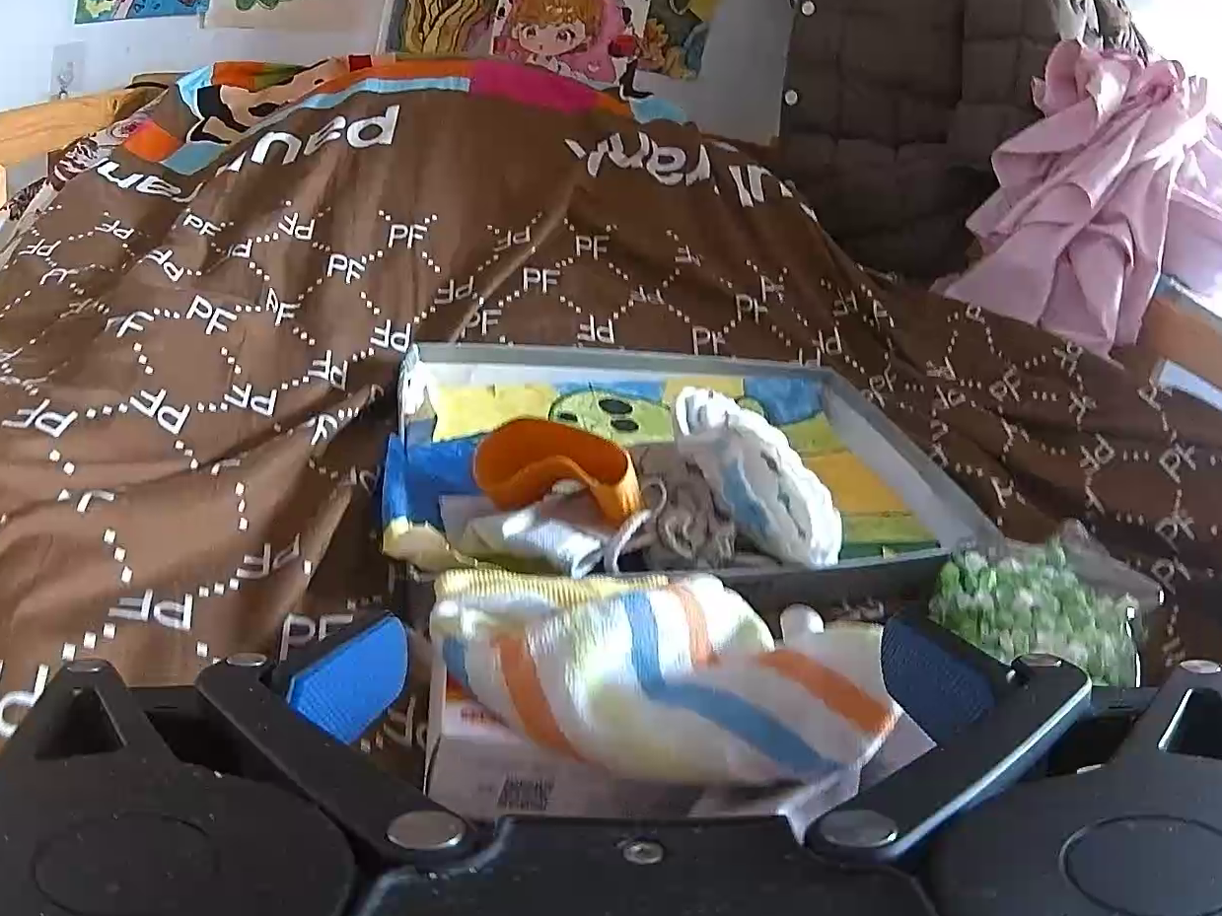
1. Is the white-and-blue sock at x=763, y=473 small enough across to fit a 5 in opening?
Yes
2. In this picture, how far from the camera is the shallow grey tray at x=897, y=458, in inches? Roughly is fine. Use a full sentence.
From where the picture was taken, the shallow grey tray at x=897, y=458 is about 21 in away.
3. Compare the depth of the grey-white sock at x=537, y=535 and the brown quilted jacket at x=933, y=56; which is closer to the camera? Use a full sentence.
In this photo, of the grey-white sock at x=537, y=535 and the brown quilted jacket at x=933, y=56, the one closer to the camera is the grey-white sock.
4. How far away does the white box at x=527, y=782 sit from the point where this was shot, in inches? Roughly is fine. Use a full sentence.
In this image, the depth of the white box at x=527, y=782 is roughly 9 in.
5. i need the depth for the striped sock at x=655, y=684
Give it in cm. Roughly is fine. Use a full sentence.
Along the camera's viewing axis, the striped sock at x=655, y=684 is 24 cm out.
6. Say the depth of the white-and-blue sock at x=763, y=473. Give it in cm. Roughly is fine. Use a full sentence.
The distance between the lens and the white-and-blue sock at x=763, y=473 is 37 cm.
